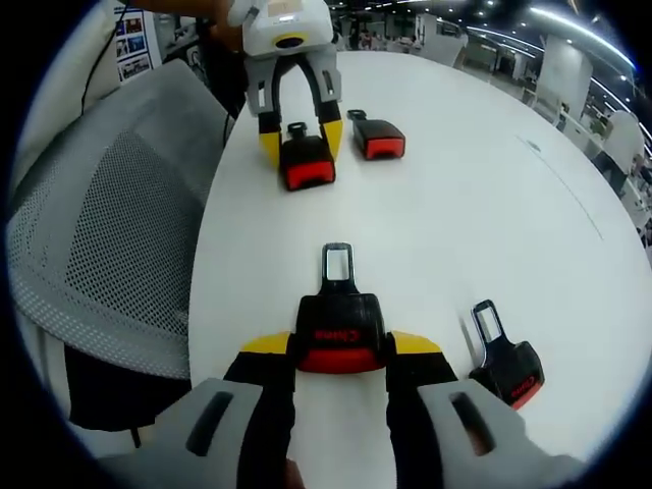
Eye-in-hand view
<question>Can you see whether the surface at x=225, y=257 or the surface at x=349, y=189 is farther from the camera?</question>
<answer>The surface at x=349, y=189.</answer>
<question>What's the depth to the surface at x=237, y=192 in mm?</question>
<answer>221 millimetres.</answer>
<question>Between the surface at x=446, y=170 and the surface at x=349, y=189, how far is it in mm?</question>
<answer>133 millimetres.</answer>
